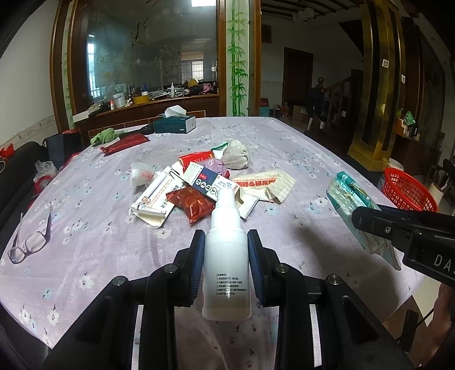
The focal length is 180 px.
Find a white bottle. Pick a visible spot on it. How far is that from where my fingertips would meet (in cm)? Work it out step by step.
Where the fingertips would meet: pixel (226, 234), depth ≈ 13.1 cm
White bottle: pixel (226, 266), depth ≈ 9.3 cm
Forward = object depth - fingertip depth = 9.3 - 13.1 = -3.8 cm
Right of the fingertips ≈ 0.0 cm
Down from the fingertips ≈ 0.9 cm
Distance = sqrt(forward^2 + right^2 + down^2) = sqrt((-3.8)^2 + 0.0^2 + 0.9^2) = 3.9 cm
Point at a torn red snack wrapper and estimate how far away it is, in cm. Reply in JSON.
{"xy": [196, 206], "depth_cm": 23.3}
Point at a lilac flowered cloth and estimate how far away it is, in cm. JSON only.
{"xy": [97, 243], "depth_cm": 19.7}
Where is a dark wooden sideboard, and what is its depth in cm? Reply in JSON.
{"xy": [199, 106], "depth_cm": 110.2}
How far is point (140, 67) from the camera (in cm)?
97.1
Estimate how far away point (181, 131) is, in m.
0.595
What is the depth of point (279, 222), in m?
0.241
